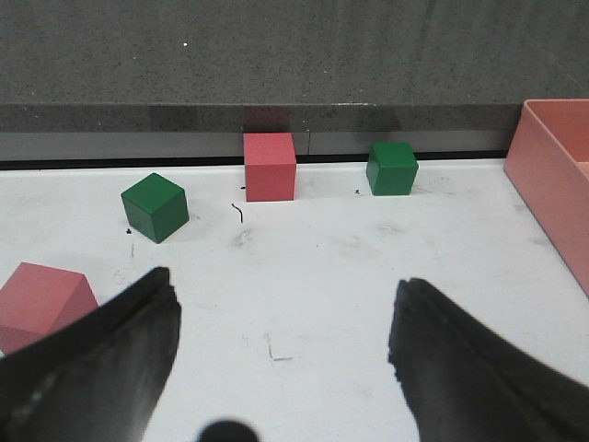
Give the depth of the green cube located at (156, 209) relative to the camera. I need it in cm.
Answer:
47.2 cm
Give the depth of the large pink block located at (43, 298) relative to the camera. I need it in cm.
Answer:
37.6 cm
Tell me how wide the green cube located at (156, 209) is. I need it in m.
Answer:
0.070 m
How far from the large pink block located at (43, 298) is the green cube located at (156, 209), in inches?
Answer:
5.4 in
